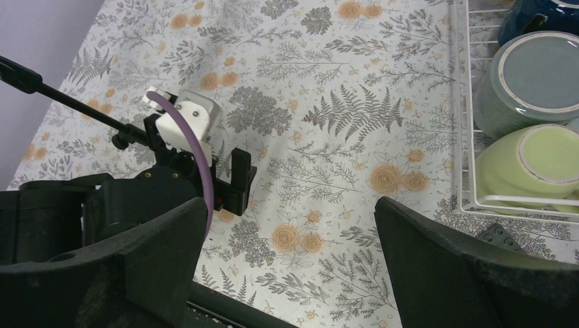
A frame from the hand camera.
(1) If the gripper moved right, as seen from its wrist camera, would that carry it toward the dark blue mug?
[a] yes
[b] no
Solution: a
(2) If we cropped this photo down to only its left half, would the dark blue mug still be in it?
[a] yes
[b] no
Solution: b
